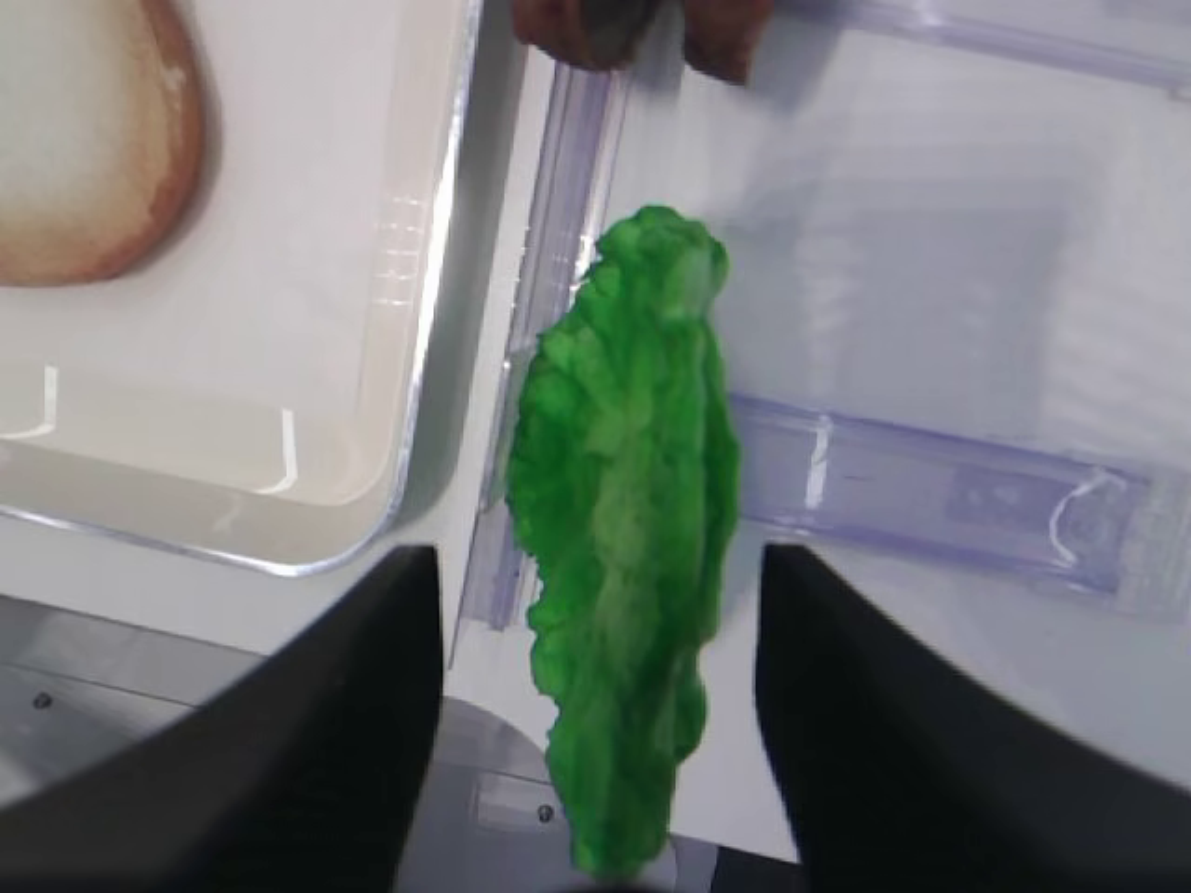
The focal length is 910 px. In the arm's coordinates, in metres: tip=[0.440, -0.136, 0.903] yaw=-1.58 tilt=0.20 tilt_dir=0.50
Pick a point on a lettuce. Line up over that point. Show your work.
Lettuce: pixel (631, 560)
Spot straight below the gripper: (614, 531)
Offset right in the picture ≈ 0.004 m
Offset up in the picture ≈ -0.004 m
Picture right, in the arm's axes = (cos(yaw), sin(yaw)) = (cos(-1.58), sin(-1.58)) = (-0.009, -1.000)
Picture up, in the arm's axes = (-sin(yaw), cos(yaw)) = (1.000, -0.009)
Move = offset right × picture right + offset up × picture up = 0.004 × (-0.009, -1.000) + (-0.004) × (1.000, -0.009) = (-0.004, -0.004) m
New position = tip + move = (0.440, -0.136) + (-0.004, -0.004) = (0.436, -0.140) m
Length of the move = √((-0.004)² + (-0.004)²) = 0.006 m
Lined up to begin with (within 0.02 m)? 0.006 < 0.02, so yes
